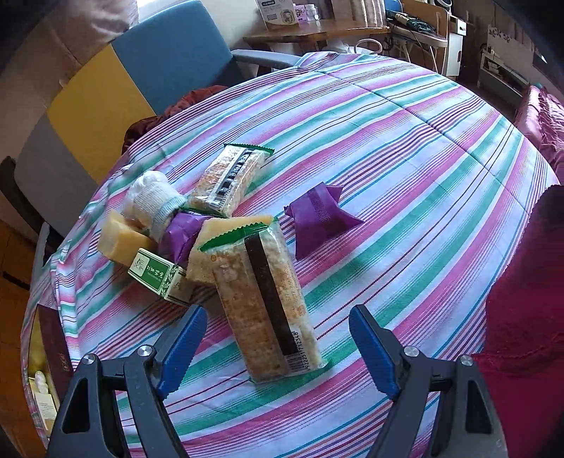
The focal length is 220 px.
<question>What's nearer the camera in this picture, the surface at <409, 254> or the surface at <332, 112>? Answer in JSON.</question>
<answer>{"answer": "surface at <409, 254>"}</answer>
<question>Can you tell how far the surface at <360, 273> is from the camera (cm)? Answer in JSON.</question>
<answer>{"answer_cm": 15.7}</answer>
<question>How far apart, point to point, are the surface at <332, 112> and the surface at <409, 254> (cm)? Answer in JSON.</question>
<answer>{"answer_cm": 22.0}</answer>
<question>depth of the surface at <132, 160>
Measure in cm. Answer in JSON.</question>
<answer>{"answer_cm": 30.8}</answer>
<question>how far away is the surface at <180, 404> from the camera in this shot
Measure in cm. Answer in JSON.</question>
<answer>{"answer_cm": 14.2}</answer>
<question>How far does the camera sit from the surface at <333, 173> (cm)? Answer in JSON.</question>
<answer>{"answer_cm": 20.9}</answer>
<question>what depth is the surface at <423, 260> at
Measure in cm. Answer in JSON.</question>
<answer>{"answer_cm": 14.7}</answer>
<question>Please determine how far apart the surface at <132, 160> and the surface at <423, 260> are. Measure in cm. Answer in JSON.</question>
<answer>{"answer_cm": 44.9}</answer>
